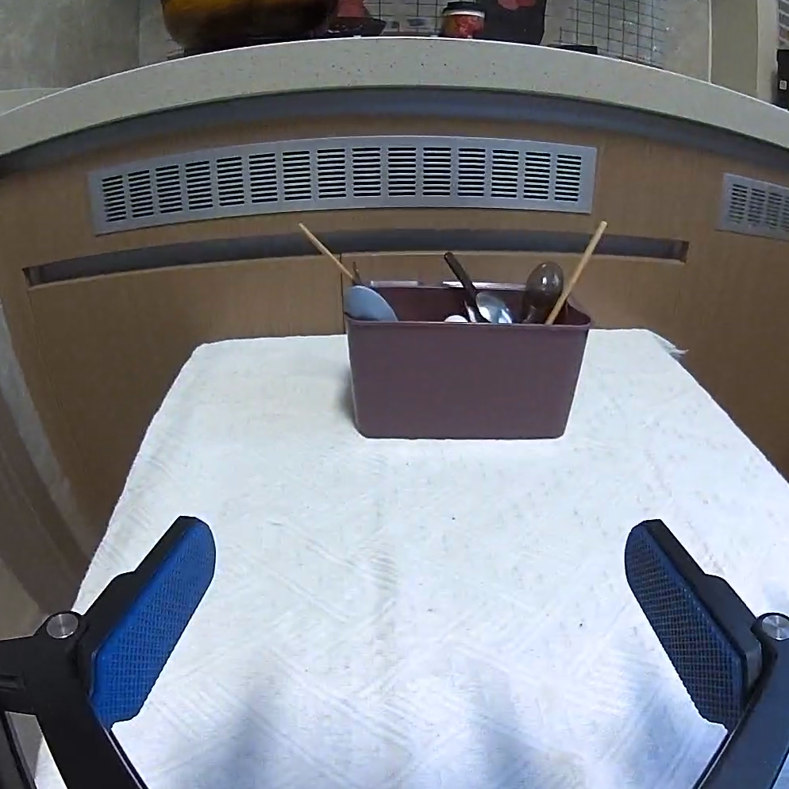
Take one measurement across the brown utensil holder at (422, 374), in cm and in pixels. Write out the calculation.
Real size ≈ 18.0 cm
Opposite edges: (349, 359), (581, 365)
Size in the image = √((581 - 349)² + (365 - 359)²) = 232 px
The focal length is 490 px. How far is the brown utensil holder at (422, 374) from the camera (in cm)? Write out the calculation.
Distance = focal length × real size / size in the image = 490 × 18.0 / 232 = 38.0 cm
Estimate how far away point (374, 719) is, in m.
0.198
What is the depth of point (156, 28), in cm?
77.4
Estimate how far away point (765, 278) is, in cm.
58.3
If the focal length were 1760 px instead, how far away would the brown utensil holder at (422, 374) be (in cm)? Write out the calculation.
Distance = focal length × real size / size in the image = 1760 × 18.0 / 232 = 136.6 cm
